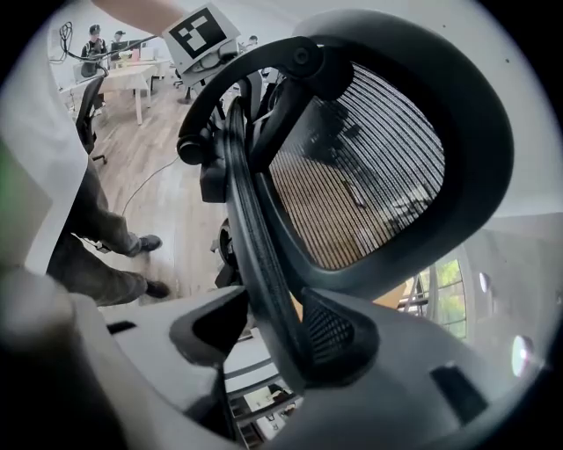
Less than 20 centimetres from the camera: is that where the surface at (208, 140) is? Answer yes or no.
no
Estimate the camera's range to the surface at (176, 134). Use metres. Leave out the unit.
1.274
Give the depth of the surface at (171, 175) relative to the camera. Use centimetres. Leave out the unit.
108.5
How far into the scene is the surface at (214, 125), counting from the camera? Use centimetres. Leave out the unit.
25.7
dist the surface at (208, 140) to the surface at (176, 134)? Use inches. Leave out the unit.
72.4
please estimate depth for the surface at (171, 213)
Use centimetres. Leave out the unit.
95.9
